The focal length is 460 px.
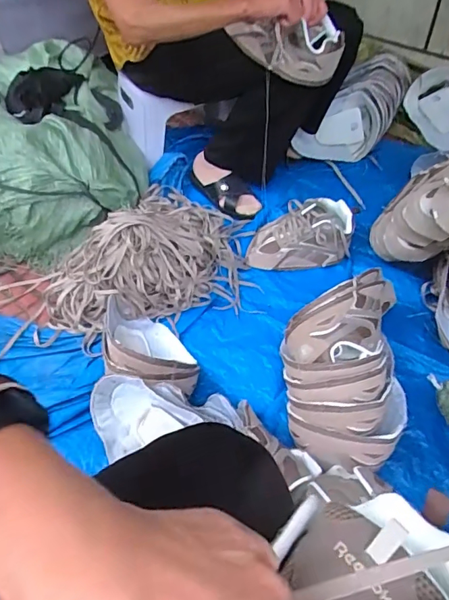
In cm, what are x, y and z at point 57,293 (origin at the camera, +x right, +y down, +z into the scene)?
(-34.5, -1.4, 95.7)

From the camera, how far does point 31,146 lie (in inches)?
36.79

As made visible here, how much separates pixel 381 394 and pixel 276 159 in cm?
69.3

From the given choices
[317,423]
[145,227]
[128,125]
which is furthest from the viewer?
[128,125]

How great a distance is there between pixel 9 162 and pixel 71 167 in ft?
0.437

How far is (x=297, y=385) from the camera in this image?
75.1cm

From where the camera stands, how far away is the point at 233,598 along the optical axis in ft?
0.535

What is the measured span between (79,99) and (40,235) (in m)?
0.372

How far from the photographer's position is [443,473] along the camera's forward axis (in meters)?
0.757

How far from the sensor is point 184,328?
95.0 cm

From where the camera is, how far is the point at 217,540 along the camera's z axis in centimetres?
18.5

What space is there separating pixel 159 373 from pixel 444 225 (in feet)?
1.664

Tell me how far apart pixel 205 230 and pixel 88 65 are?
1.803 feet

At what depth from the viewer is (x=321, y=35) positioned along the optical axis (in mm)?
874

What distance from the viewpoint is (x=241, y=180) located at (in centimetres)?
112.4

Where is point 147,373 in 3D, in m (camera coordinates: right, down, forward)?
(-0.124, 0.118, 0.752)

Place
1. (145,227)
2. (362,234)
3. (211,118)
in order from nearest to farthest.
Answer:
(145,227) < (362,234) < (211,118)

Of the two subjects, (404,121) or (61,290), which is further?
(404,121)

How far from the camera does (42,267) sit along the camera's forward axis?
1.040m

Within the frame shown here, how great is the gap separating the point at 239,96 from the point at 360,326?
0.577 m

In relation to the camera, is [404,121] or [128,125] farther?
[404,121]

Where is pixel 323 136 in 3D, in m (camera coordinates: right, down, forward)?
(0.270, -0.446, 1.233)

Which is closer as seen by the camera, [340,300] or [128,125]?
[340,300]
